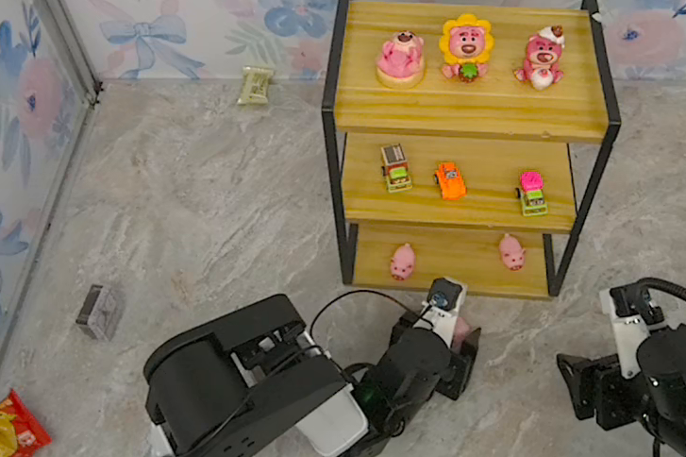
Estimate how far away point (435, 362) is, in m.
0.730
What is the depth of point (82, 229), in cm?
104.6
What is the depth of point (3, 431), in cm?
82.2
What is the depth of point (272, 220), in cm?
105.8
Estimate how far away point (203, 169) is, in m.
1.117
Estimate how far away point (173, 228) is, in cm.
105.0
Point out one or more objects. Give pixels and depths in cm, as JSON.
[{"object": "pink bear on round base", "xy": [403, 62], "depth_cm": 72.8}, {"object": "green truck with box", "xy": [393, 159], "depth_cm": 85.5}, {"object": "green truck pink load", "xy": [532, 191], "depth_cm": 83.5}, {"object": "sunflower pink bear toy", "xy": [466, 42], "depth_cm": 72.1}, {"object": "pink bear figure lying", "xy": [542, 59], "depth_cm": 71.6}, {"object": "pink pig on shelf", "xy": [512, 256], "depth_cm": 97.6}]
